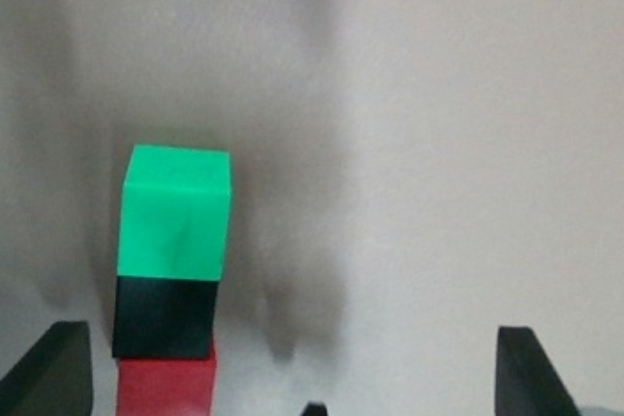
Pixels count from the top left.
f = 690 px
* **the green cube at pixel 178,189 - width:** 3.3 cm
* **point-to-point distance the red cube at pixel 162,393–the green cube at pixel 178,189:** 8.0 cm
